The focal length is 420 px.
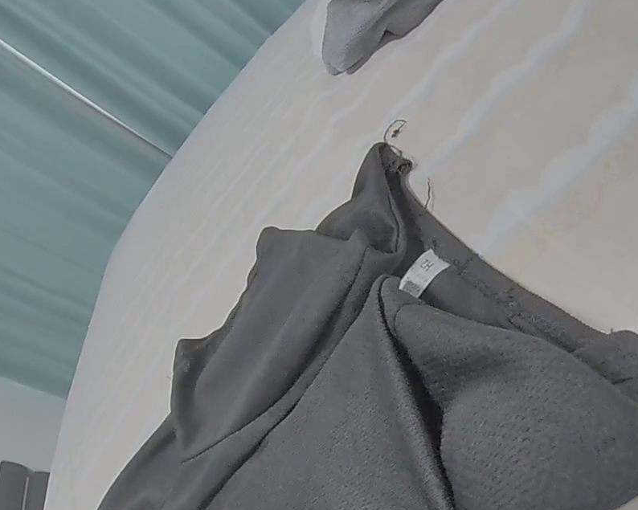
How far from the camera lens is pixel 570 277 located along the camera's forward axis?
120 millimetres

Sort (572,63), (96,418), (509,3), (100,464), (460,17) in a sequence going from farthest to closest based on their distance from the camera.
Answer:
(96,418), (100,464), (460,17), (509,3), (572,63)

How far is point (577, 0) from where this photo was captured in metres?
0.195

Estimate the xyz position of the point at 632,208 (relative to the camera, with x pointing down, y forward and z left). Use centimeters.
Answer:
(-1.9, 11.2, -10.2)

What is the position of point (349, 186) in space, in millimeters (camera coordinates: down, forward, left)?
(-44, 274, -19)

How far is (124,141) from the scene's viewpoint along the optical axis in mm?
1629

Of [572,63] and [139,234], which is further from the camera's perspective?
[139,234]

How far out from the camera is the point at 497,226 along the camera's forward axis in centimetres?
15.7

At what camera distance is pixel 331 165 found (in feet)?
1.028

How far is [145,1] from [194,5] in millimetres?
164

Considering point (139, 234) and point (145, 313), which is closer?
point (145, 313)

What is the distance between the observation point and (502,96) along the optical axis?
0.200 m

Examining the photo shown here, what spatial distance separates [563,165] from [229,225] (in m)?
0.349

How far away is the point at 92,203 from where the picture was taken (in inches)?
70.12

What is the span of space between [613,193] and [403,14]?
29.6cm

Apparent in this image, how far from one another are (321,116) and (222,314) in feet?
0.646

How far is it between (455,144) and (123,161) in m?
1.733

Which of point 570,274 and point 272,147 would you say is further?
point 272,147

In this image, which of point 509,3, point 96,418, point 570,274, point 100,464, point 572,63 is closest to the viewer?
point 570,274

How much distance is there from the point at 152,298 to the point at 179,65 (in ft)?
3.768

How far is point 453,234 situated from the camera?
0.172 metres

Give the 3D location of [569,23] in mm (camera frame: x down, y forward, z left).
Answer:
(-136, 190, -128)

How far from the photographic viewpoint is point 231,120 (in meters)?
0.788
